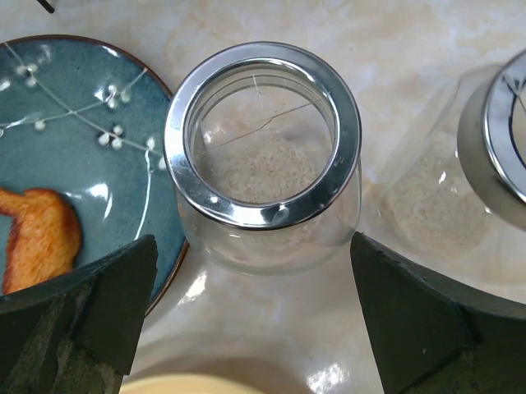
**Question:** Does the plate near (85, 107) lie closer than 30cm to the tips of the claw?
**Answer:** yes

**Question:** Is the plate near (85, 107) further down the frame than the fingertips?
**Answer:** no

